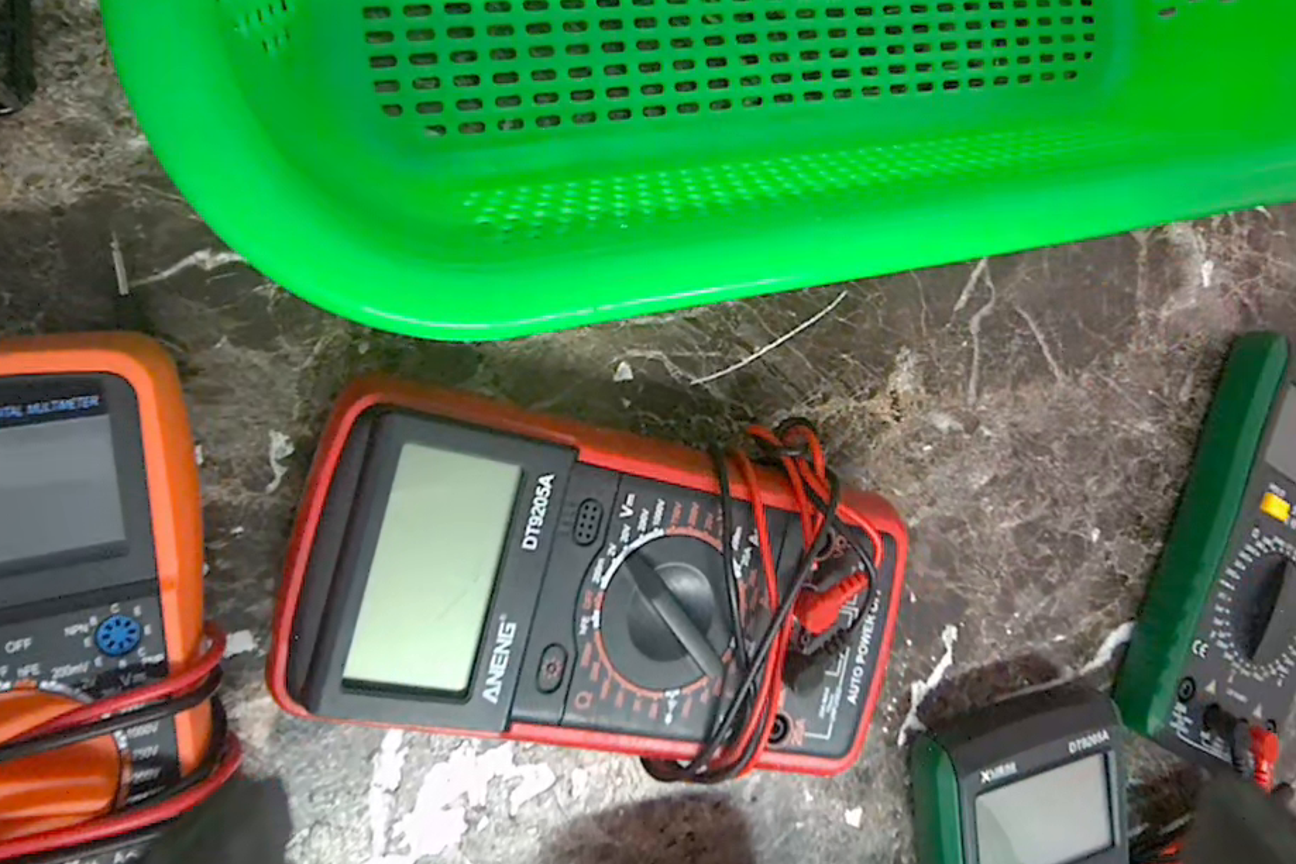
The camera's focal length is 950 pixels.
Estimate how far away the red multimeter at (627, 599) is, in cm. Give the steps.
Real span ≈ 18.3 cm
Edges: (293, 538), (887, 648)
Apparent span = √((887 − 293)² + (648 − 538)²) = 604 px
Depth = focal length × real span / apparent span = 950 × 18.3 / 604 = 28.8 cm
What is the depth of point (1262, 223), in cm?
42.5
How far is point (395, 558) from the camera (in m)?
0.254
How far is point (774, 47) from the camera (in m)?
0.317
